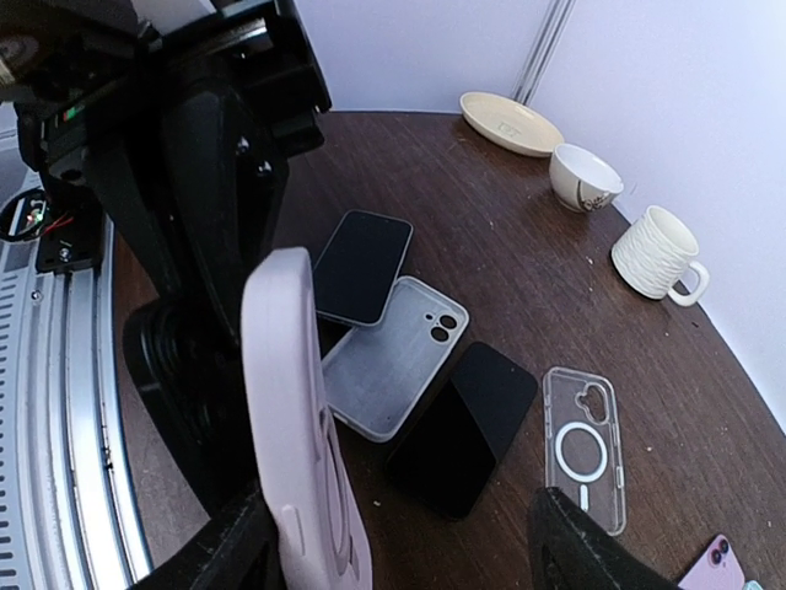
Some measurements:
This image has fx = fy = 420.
### how much to move the arm left or right and up or down so it lines up with the pink phone case at x=708, y=574
Right: 0.280 metres; down: 0.247 metres.

### Report fingertip-to-black phone at x=443, y=464 range.
0.202 metres.

### Looking at the image, is the white case at x=383, y=365 situated on the gripper's left or right?
Left.

